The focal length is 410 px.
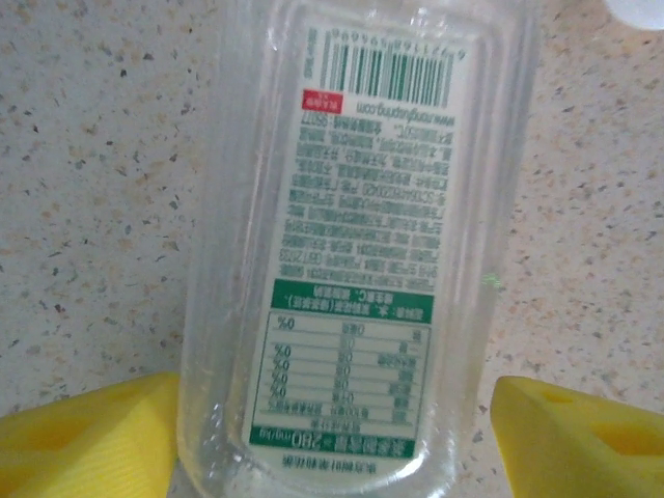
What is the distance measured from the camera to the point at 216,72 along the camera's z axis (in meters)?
0.122

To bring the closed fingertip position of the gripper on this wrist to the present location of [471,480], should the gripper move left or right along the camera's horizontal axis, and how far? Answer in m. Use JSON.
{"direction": "right", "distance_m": 0.047}

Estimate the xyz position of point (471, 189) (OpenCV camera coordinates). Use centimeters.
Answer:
(4.7, -2.0, 13.5)

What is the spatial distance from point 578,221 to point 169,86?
0.470ft

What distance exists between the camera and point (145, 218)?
119mm

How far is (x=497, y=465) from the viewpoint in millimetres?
139

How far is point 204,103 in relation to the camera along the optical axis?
121 mm

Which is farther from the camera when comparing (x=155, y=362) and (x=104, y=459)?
(x=155, y=362)

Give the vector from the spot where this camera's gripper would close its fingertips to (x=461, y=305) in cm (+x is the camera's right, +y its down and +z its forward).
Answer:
(4.2, -1.5, 4.3)

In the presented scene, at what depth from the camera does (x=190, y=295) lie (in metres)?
0.122

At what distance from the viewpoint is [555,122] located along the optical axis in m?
0.140

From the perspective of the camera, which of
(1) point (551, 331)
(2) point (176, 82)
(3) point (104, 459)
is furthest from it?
(1) point (551, 331)

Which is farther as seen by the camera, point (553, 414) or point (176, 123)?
point (176, 123)

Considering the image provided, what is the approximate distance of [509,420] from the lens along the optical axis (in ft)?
0.279

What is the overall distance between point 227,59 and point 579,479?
13.1 centimetres

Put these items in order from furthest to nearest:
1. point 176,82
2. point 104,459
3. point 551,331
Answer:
1. point 551,331
2. point 176,82
3. point 104,459

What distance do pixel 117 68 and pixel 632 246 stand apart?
0.599ft

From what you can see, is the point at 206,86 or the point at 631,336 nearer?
the point at 206,86

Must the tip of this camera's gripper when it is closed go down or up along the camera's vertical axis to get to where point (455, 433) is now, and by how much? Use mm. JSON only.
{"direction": "down", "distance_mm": 29}

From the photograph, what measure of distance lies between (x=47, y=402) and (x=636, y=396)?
0.650 ft

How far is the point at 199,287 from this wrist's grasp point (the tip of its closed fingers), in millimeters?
55

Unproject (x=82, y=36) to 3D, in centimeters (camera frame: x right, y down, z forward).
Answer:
(-7.2, -6.1, 11.5)

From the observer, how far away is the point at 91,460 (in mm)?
60

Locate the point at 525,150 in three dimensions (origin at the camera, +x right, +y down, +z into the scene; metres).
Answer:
(0.067, -0.034, 0.138)

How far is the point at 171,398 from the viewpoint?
8.7 cm

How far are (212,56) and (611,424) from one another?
5.24 inches

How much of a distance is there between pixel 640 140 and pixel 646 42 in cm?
3.5
